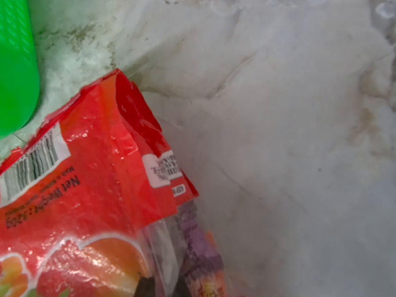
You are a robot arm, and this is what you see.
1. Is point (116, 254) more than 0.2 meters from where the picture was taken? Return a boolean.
False
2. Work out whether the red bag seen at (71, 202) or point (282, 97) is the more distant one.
point (282, 97)
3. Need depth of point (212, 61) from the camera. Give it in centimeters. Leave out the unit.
13.9
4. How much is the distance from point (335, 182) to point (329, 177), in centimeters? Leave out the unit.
0.3
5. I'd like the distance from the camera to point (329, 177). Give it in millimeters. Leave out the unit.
119
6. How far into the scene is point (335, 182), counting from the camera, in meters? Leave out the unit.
0.118
